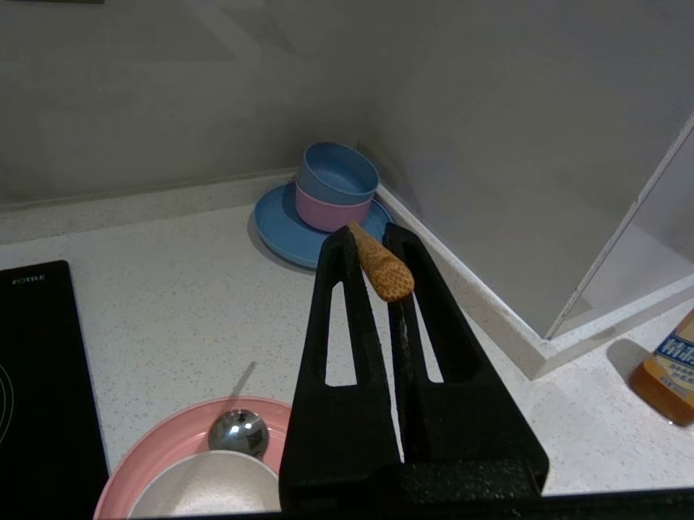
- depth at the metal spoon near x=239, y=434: 39 centimetres.
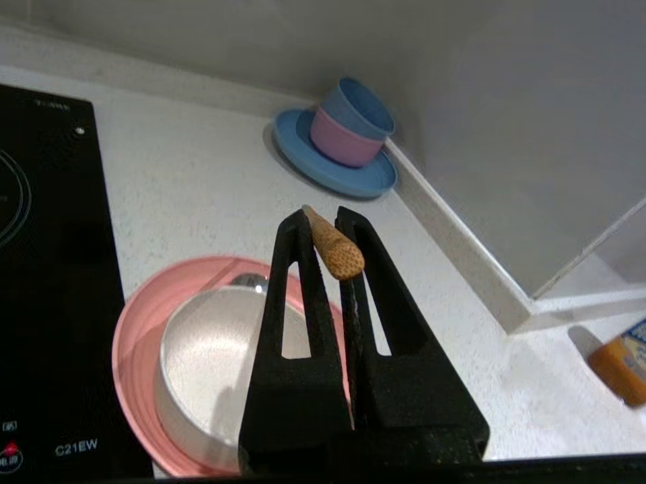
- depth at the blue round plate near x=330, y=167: 58 centimetres.
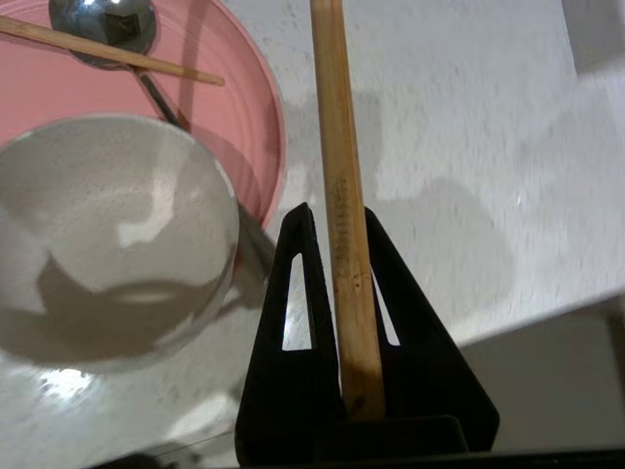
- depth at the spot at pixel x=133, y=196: 22 centimetres.
